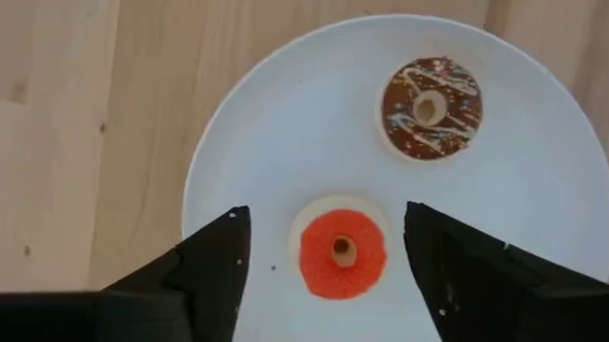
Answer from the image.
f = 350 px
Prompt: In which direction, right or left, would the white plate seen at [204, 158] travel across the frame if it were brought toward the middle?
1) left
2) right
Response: 2

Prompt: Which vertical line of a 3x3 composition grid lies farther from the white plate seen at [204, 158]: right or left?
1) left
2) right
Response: 2

